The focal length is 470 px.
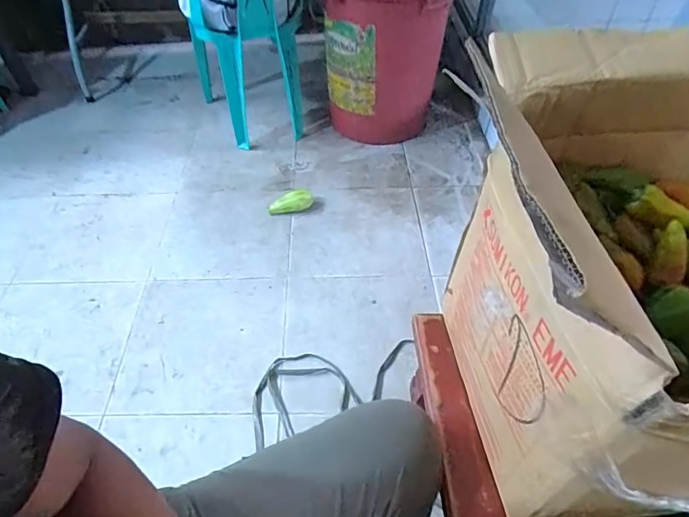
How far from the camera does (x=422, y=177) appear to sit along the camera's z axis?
1.634 metres

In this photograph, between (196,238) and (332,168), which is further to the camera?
(332,168)

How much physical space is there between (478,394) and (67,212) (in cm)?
146.3

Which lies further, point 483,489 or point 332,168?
point 332,168

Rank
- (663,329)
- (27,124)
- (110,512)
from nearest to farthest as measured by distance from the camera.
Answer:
(110,512) → (663,329) → (27,124)

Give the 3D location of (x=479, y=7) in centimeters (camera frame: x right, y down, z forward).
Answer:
(55.6, -104.2, 200.6)

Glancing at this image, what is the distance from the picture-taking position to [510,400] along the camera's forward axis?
0.498m

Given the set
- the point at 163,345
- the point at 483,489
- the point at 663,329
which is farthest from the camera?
the point at 163,345

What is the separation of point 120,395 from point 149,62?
1595 millimetres

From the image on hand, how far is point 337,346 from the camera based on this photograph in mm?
1156

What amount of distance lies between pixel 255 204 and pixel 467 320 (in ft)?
3.401

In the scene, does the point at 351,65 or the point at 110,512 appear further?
the point at 351,65

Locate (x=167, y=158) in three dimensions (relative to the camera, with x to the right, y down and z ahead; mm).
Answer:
(-665, -375, 1727)

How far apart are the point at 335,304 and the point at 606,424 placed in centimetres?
93.5

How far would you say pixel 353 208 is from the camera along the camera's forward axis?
1.512 meters

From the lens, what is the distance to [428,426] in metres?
0.561

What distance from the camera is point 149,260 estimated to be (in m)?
1.400

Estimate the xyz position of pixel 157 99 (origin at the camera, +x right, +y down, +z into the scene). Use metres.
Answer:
(-0.798, -0.676, 1.960)

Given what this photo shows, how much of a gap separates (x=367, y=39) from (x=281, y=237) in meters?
0.616

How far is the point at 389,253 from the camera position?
140.0cm

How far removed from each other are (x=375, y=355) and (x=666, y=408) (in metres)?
0.858

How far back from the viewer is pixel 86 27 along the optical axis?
2.269 metres

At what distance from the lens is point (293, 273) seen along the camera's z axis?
1.311 meters
